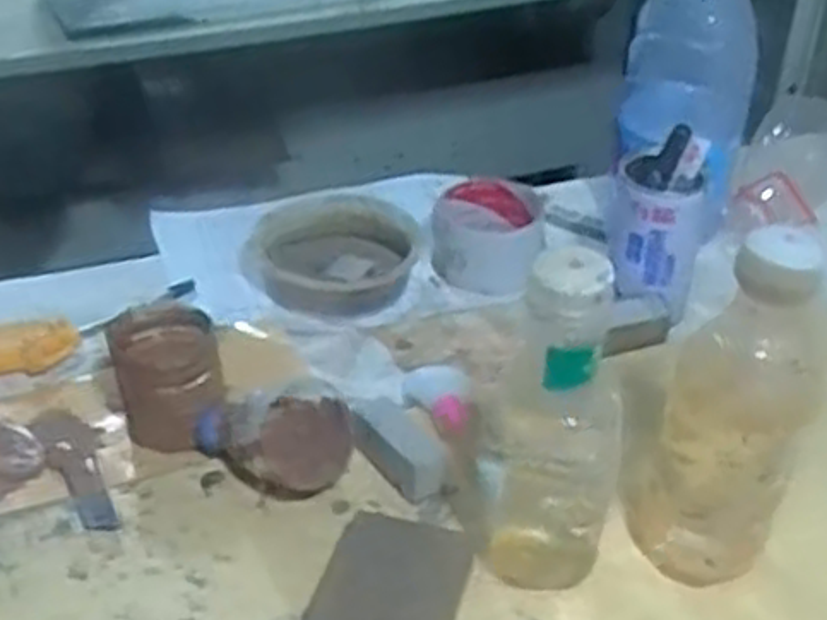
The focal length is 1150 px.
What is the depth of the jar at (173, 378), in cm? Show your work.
Opposite edges: (165, 301), (165, 454)
Physical size ≈ 9.5 cm
Size in the image = 454 - 301 = 153 px
Distance from the camera = focal length × physical size / size in the image = 1150 × 9.5 / 153 = 71.4 cm
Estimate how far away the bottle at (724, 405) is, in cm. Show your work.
Opposite edges: (807, 229), (668, 578)
Physical size ≈ 19.3 cm
Size in the image = √((807 - 668)² + (578 - 229)²) = 376 px
Distance from the camera = focal length × physical size / size in the image = 1150 × 19.3 / 376 = 59.0 cm
